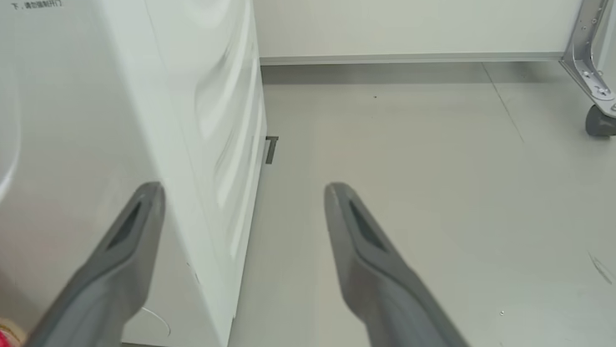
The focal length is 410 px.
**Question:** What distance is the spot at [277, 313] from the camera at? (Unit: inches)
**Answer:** Approx. 20.7 in.

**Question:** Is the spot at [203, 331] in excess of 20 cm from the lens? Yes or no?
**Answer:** Yes.

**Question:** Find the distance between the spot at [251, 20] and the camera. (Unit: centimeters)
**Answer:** Approx. 64.8 cm.

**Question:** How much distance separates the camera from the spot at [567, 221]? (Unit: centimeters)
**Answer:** Approx. 64.1 cm.

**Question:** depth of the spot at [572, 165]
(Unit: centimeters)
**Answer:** Approx. 73.0 cm.

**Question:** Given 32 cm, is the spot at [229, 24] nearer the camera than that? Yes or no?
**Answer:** No.

